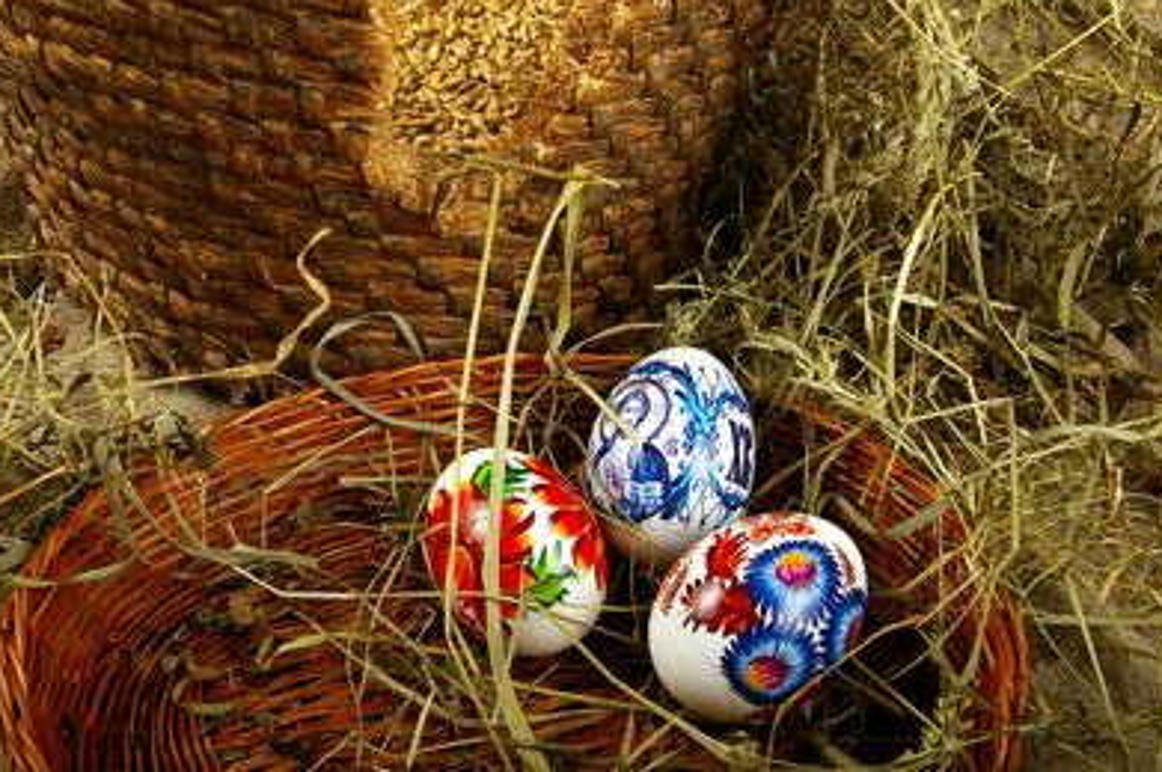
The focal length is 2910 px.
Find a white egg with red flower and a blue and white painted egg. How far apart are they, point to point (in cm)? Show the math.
White egg with red flower: pixel (756, 613), depth ≈ 67.9 cm
Blue and white painted egg: pixel (670, 455), depth ≈ 71.8 cm
Gap across the image ≈ 3.8 cm
Depth gap = 71.8 − 67.9 = 3.9 cm
Straight-line distance = √(gap across the image² + depth gap²) = √(3.8² + 3.9²) = 5.4 cm
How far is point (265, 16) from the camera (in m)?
0.732
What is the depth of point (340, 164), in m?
0.764
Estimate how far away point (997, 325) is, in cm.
76.9
